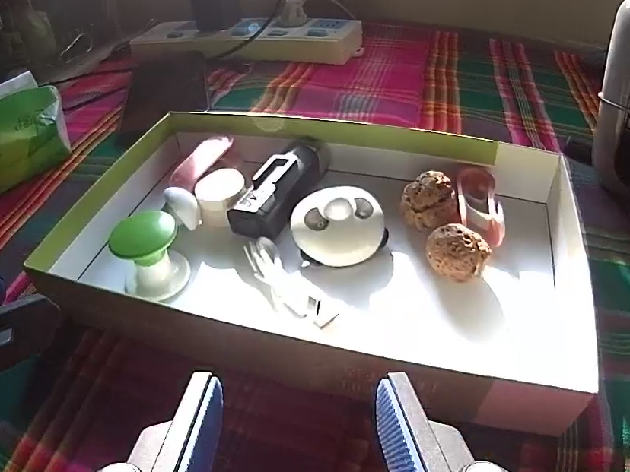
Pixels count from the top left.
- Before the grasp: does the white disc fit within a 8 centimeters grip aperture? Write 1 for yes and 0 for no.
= 1
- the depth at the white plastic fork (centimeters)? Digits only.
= 21.9
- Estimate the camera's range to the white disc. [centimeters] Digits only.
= 21.7
